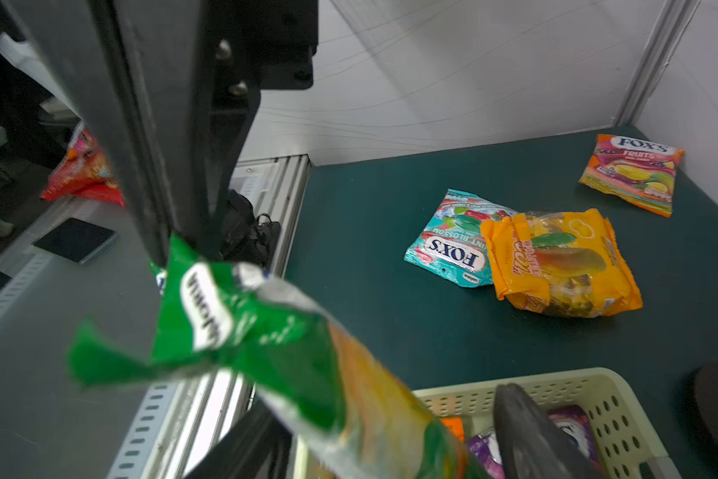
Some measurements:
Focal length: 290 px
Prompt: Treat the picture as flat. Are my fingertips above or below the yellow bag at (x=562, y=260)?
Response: Below.

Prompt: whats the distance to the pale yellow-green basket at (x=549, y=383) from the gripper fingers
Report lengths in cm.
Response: 24.9 cm.

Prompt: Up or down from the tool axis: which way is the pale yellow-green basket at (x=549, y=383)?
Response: Down.

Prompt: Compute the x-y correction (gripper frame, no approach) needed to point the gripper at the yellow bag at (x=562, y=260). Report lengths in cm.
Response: 22.6 cm to the right, 11.1 cm down.

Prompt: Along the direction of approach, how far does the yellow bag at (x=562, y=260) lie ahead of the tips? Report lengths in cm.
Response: 27.0 cm.

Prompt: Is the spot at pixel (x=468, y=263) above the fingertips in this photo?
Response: Yes.

